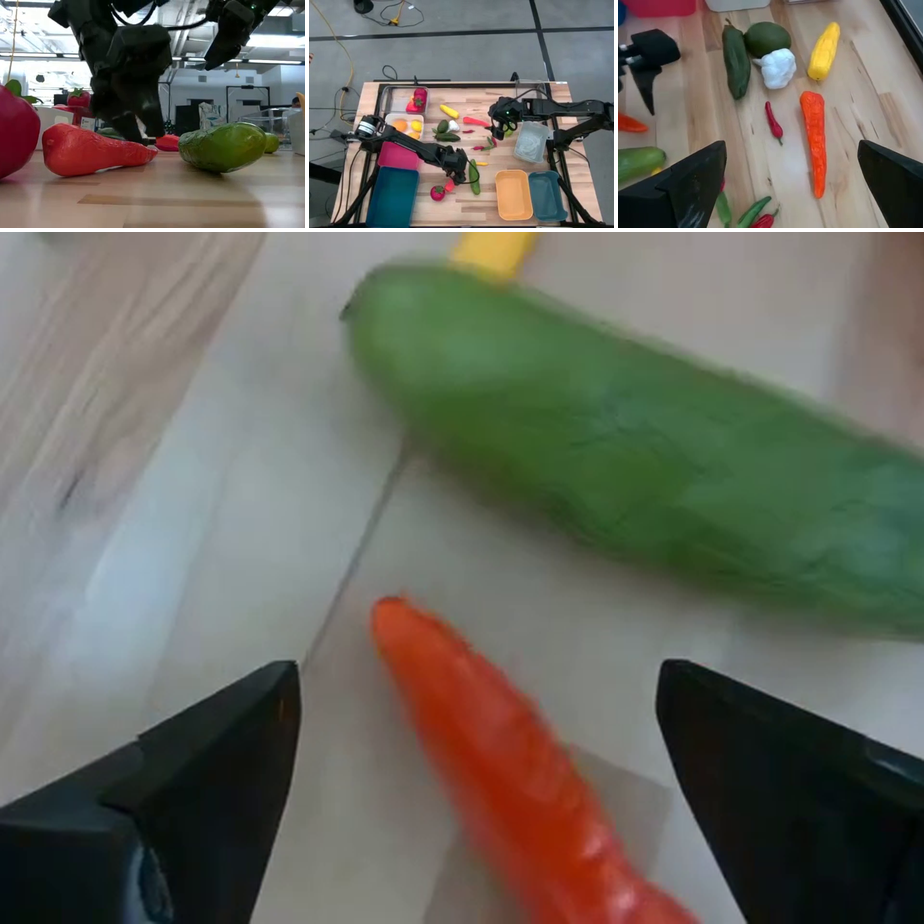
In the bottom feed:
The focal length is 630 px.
Q1. Measure how far the green cucumber seen at 704,502 and the spot at 382,656 are from each other.
A: 6.5 cm
B: 2.2 cm
C: 3.8 cm
D: 11.2 cm
A1. A

Q2. How far would I have to move to get from the orange carrot seen at 503,761 to the spot at 854,867 in a straight line?
A: 5.8 cm
B: 2.8 cm
A2. A

Q3. Is the green cucumber seen at 704,502 less than 8.3 cm out from the lens?
A: Yes
B: No
A3. B

Q4. In terms of distance to the camera, which is greater: the orange carrot seen at 503,761 or the spot at 238,851?
A: the orange carrot seen at 503,761
B: the spot at 238,851
A4. A

